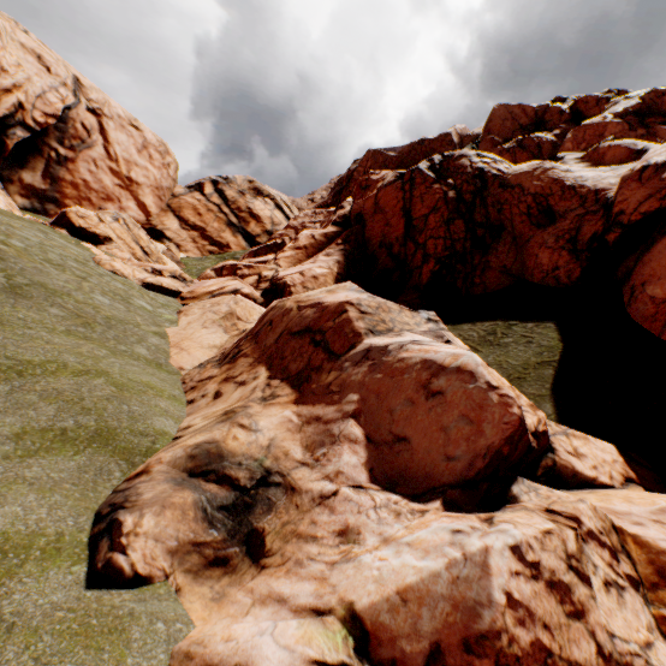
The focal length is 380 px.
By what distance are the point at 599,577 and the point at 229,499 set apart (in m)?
7.68

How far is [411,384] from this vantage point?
31.8 feet

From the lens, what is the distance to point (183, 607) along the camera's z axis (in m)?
6.75

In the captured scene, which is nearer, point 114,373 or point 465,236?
point 114,373

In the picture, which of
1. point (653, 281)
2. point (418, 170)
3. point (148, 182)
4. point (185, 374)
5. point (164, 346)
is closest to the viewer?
point (185, 374)

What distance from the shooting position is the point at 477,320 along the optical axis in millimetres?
23384

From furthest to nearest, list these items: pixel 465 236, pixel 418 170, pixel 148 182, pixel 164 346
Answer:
pixel 148 182, pixel 418 170, pixel 465 236, pixel 164 346

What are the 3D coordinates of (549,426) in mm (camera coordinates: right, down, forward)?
(7326, 3174, 12928)

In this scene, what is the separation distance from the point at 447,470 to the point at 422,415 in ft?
4.57

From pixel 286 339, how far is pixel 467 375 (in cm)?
638

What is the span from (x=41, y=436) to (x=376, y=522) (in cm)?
794

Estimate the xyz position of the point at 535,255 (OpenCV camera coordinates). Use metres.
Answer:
(13.76, -5.20, 26.50)

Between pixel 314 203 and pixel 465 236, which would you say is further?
pixel 314 203

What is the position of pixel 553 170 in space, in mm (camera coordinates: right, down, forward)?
(15832, -11612, 28282)

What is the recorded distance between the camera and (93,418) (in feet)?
32.5

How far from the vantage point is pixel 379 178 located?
35.6 metres

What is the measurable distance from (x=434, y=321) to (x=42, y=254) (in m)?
18.2

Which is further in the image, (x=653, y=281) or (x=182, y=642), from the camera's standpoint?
(x=653, y=281)

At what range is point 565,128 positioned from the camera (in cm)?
5353

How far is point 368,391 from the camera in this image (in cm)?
1027

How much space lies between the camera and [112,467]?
9.02 m

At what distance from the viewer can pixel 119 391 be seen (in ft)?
37.6

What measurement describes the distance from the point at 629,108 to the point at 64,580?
6024 cm
